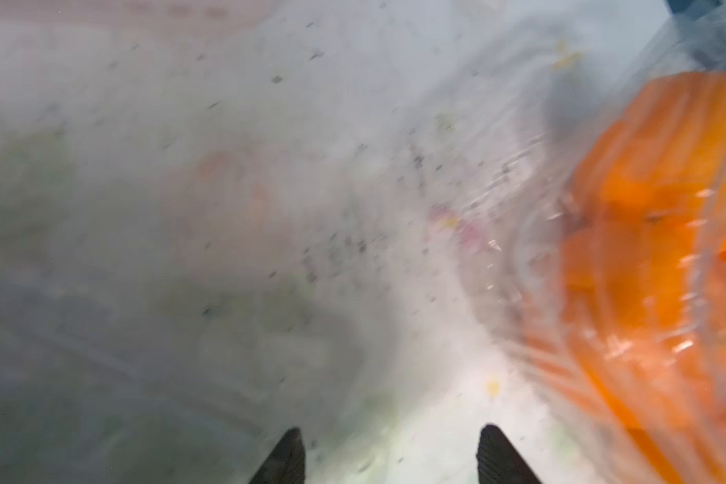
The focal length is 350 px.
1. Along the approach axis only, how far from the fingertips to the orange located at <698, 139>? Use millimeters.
In the pointing direction, the distance still to close between the jaws and the orange located at <698, 139> is 62 millimeters.
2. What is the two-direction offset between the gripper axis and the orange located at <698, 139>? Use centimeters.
To center the orange located at <698, 139> on the tool axis, the gripper moves 10.9 centimeters to the right and 6.0 centimeters up.
